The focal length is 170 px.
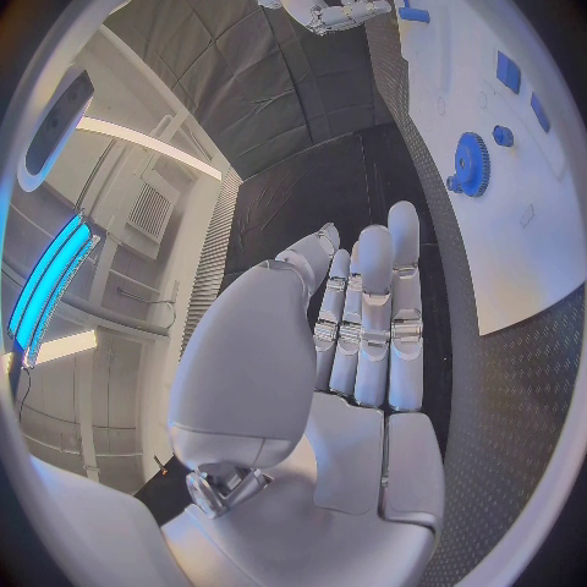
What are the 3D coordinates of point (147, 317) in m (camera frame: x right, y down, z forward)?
(-1.849, 0.227, 1.598)

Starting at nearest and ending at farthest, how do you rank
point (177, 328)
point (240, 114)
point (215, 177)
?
point (240, 114) < point (177, 328) < point (215, 177)

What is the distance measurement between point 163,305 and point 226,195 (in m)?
1.343

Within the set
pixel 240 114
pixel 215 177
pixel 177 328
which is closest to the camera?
pixel 240 114

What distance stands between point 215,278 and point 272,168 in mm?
997

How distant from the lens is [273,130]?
1.060 m

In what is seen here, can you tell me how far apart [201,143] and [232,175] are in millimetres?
1232

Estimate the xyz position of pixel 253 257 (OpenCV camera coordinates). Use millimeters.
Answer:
(-321, -233, 1264)

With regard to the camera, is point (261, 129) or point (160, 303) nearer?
point (261, 129)

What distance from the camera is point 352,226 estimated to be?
84.5cm

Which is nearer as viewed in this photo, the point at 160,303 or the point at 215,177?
the point at 160,303

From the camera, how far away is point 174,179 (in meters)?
1.828

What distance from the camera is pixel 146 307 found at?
161.9 cm

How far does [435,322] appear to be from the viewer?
0.514 meters

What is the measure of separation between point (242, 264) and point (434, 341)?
4.336ft

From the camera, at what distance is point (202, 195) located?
6.783 feet

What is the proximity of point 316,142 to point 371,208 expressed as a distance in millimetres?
722

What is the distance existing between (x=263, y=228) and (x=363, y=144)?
0.890 m

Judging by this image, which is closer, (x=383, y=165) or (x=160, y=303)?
(x=383, y=165)

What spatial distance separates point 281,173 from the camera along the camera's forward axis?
1.290m

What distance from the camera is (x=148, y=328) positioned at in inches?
50.87

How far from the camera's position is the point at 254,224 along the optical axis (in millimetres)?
1348

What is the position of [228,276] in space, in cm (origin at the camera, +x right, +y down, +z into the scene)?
(-59.1, -12.6, 140.5)
